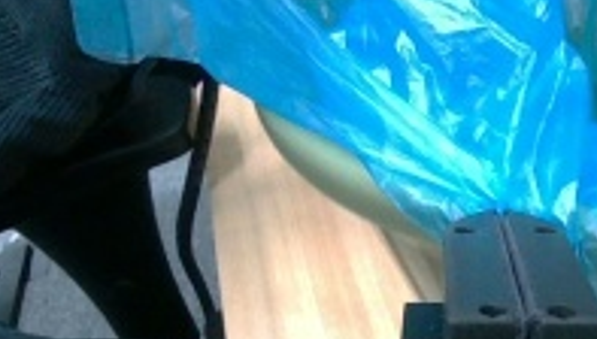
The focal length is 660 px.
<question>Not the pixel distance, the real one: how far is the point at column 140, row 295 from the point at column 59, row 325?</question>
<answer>~39.9 inches</answer>
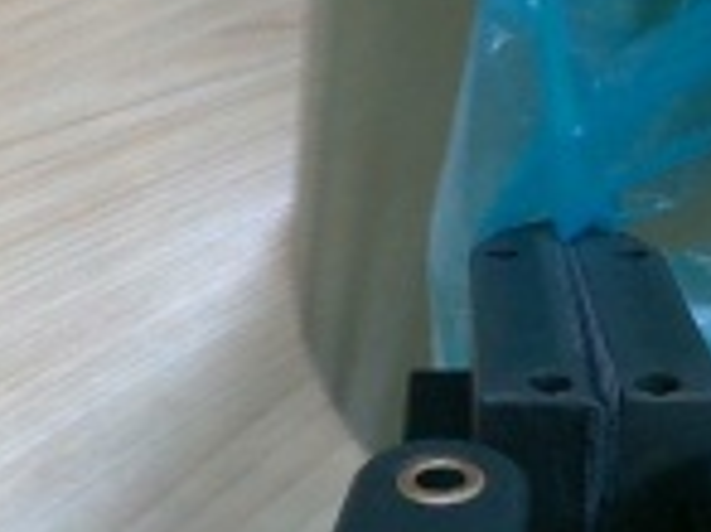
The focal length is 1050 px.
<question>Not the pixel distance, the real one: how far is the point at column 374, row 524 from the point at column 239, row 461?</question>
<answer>~6.1 inches</answer>
